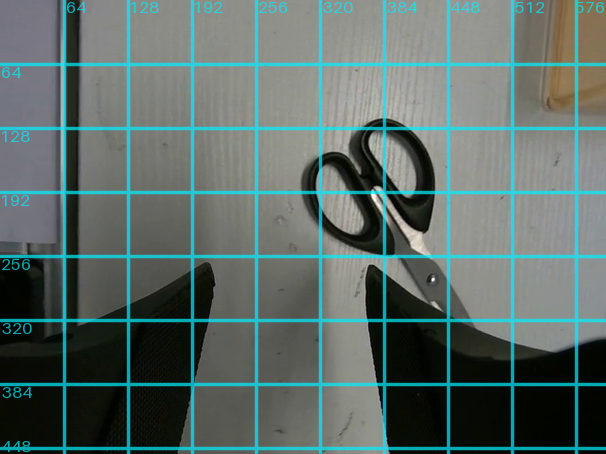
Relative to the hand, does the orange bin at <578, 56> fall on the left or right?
Right, as far as I can tell.

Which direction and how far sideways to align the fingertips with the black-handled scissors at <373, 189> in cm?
4.1 centimetres to the right to line up with the black-handled scissors at <373, 189>.

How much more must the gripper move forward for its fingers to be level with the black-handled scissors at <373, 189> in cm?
5.4 centimetres along the approach axis.

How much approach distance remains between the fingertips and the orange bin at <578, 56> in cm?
Around 9.3 centimetres forward.

